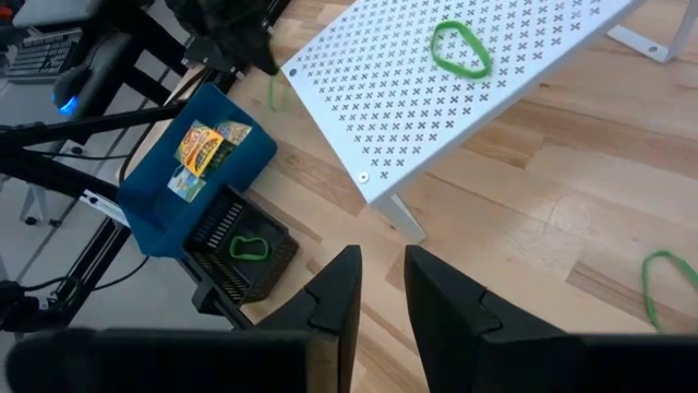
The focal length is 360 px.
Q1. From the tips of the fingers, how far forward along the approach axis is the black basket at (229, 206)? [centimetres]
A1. 38.1cm

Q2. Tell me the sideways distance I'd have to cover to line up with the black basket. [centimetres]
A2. 18.3cm to the left

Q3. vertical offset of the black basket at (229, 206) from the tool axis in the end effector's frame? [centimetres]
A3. 13.6cm down

